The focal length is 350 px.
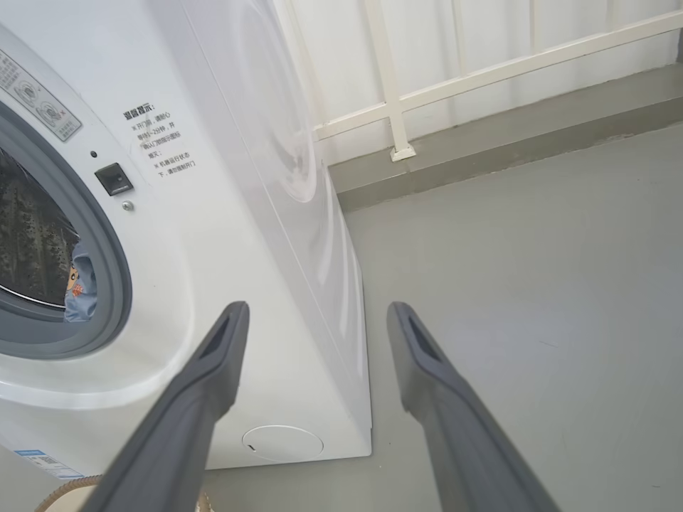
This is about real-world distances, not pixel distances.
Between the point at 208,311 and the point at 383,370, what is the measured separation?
1.249 feet

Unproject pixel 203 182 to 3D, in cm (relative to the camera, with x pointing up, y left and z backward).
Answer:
(5.3, 9.9, -24.3)

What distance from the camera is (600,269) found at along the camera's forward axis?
25.23 inches

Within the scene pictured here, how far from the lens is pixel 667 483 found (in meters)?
0.39

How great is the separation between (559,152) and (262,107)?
0.91 meters

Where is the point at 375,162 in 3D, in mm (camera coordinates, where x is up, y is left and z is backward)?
(293, -104, -1103)

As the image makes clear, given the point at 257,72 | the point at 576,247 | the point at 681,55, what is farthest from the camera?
the point at 681,55

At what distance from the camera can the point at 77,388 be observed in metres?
0.42

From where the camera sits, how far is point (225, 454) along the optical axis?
47.9 centimetres

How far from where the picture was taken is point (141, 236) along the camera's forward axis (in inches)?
11.47

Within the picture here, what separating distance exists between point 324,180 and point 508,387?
426 millimetres

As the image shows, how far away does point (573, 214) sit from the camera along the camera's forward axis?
76.9cm

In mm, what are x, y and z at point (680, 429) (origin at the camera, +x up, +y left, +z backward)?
(-201, -392, -419)

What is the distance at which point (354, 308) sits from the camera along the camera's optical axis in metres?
0.61

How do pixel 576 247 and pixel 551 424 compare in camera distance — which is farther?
pixel 576 247

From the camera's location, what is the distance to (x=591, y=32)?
961mm

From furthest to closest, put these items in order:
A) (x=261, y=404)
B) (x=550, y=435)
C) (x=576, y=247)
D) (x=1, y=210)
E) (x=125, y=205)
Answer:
(x=576, y=247)
(x=1, y=210)
(x=550, y=435)
(x=261, y=404)
(x=125, y=205)

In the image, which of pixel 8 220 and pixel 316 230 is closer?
pixel 316 230

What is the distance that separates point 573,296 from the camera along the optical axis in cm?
61.4

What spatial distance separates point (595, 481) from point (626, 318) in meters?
0.26

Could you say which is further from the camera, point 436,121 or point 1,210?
point 436,121

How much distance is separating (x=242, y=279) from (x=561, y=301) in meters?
0.56

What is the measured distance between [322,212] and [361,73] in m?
0.63
